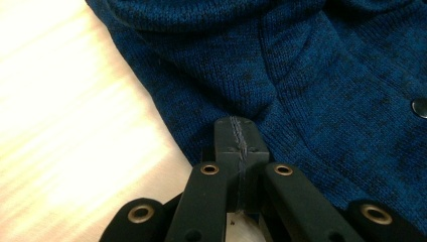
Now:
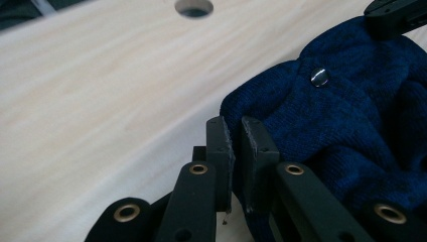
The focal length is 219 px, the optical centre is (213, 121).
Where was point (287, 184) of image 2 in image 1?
on the gripper
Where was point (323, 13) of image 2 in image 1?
out of view
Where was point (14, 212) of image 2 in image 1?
out of view
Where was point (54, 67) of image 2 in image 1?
out of view
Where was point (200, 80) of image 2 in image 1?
out of view
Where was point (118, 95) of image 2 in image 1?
out of view
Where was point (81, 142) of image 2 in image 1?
out of view
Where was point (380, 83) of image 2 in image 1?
out of view
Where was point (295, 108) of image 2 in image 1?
moved
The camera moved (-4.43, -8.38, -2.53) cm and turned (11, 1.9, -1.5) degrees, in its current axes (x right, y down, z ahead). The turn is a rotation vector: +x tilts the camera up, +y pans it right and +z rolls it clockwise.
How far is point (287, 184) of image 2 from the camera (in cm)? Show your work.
In image 1: it moves with the camera, so can't triangulate
Depth ≈ 6.3 cm
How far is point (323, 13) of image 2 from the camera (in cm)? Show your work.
In image 1: out of view, so can't triangulate
Depth ≈ 29.5 cm
